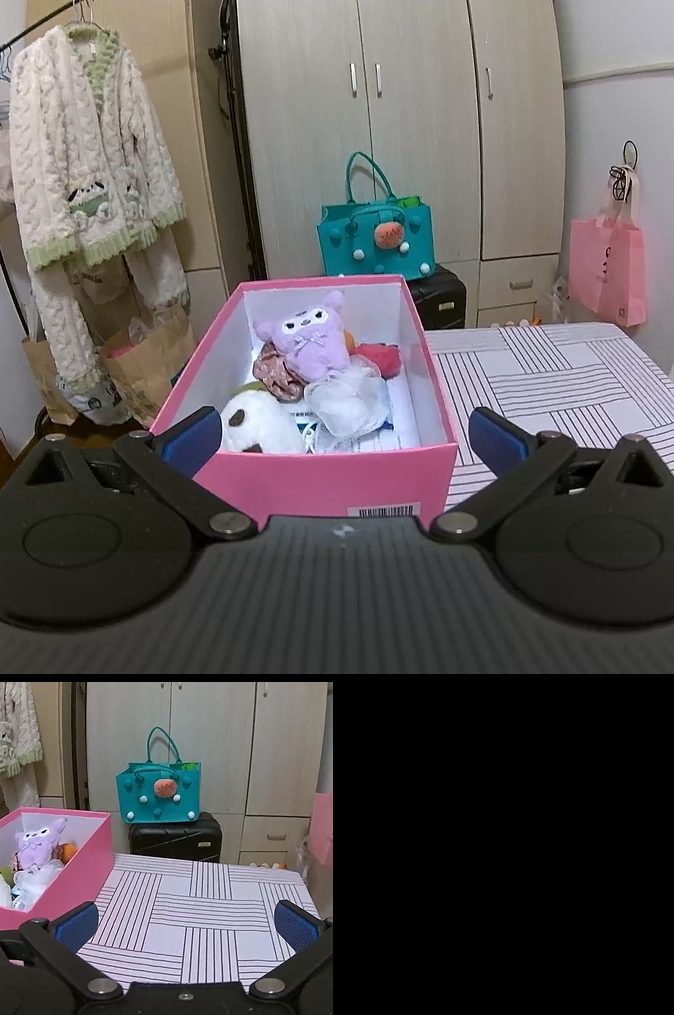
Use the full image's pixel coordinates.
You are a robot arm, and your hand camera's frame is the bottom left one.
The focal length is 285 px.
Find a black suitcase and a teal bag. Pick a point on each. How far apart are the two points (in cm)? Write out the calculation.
Black suitcase: pixel (177, 837), depth ≈ 104.8 cm
Teal bag: pixel (159, 794), depth ≈ 97.6 cm
Difference across the image ≈ 16.2 cm
Depth difference = 104.8 − 97.6 = 7.2 cm
Distance = √(difference across the image² + depth difference²) = √(16.2² + 7.2²) = 17.7 cm
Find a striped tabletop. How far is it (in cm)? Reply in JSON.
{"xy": [209, 919], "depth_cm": 41.8}
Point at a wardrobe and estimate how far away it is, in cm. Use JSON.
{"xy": [209, 691], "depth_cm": 103.1}
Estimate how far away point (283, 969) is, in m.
0.06
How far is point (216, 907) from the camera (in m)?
0.45
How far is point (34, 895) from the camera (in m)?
0.36
